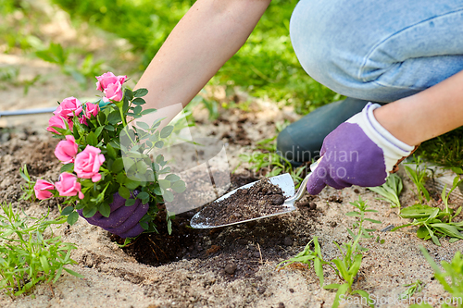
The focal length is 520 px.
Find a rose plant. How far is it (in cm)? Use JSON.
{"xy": [111, 161], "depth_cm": 69.8}
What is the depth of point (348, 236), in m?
0.811
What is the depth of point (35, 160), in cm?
98.2
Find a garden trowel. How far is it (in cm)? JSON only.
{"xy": [274, 180], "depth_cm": 85.8}
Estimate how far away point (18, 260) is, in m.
0.697
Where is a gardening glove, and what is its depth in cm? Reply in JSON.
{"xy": [357, 154], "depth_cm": 69.5}
